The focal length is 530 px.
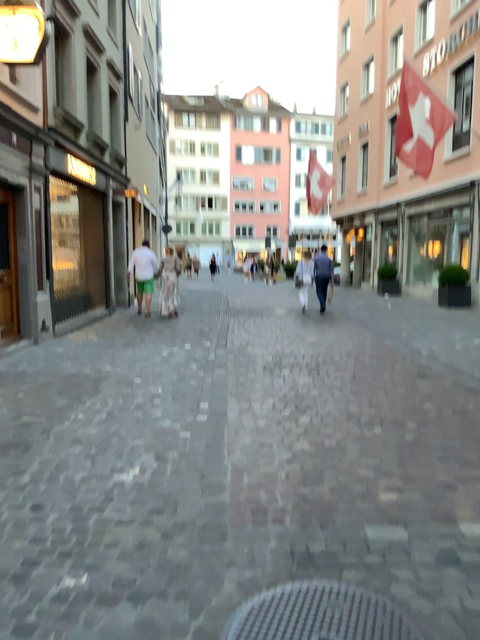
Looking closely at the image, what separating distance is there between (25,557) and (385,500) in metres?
1.82

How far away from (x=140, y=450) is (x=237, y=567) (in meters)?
1.60

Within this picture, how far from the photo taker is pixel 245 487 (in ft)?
9.99

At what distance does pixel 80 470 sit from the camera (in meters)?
3.28

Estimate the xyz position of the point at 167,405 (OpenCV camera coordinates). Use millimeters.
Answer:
(-634, 816, 4711)

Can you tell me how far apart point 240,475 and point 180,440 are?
2.77 ft

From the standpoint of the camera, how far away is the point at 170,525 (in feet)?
8.70

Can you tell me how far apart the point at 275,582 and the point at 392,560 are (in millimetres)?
534

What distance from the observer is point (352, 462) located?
3301mm

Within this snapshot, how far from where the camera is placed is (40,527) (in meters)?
2.59

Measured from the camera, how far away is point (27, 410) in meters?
4.53

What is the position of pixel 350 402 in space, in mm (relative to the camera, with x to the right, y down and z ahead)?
(893, 721, 4277)

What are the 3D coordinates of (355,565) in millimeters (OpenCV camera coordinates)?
(488, 1060, 2236)

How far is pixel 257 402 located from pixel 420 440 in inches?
55.3

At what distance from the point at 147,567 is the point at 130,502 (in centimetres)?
61

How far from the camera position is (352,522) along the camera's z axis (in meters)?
2.64

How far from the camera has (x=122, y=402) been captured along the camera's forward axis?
482 centimetres

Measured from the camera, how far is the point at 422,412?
3.99 metres
